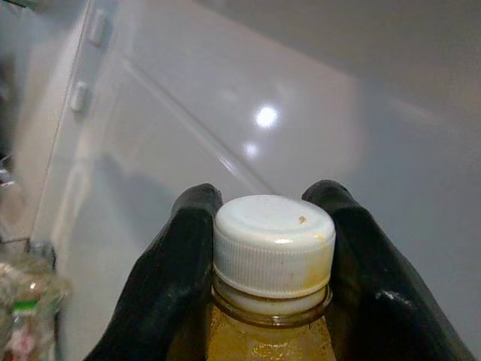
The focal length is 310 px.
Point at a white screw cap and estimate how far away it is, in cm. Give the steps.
Pixel: (274, 240)
Edge pixels: (214, 242), (333, 251)
Size in the image = sqrt((333 - 214)**2 + (251 - 242)**2) = 119 px
Actual size ~ 2.5 cm
Depth = focal length * actual size / size in the image = 310 * 2.5 / 119 = 6.5 cm
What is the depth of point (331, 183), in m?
0.09
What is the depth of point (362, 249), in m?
0.06
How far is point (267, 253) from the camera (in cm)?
6.0
